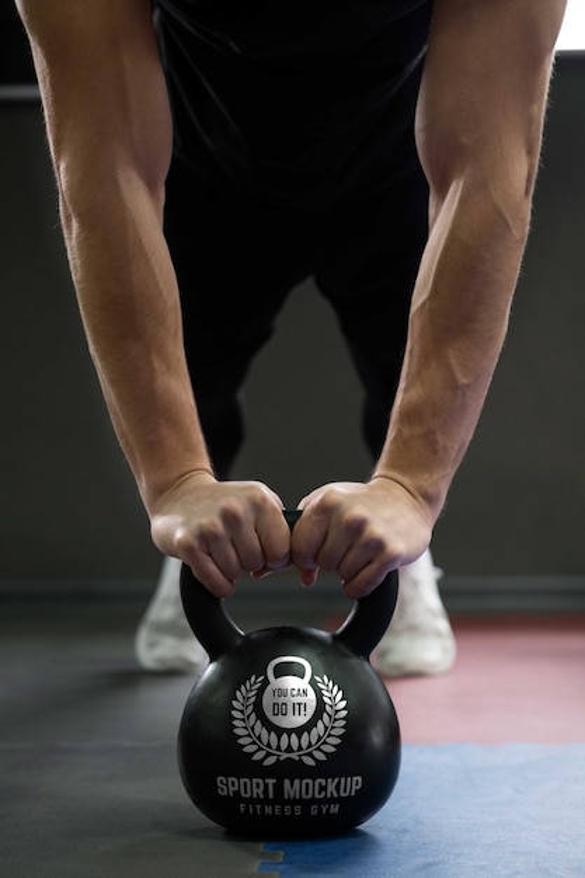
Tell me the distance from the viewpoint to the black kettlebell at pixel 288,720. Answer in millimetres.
~1458 millimetres.
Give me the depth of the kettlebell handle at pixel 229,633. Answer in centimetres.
~152.3 centimetres.
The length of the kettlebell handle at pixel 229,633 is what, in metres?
~0.170 metres.
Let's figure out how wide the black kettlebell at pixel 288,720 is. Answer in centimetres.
~17.2 centimetres.
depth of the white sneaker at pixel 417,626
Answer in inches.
~92.8 inches.
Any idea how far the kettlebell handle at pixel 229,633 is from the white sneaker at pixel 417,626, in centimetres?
~86.4 centimetres.
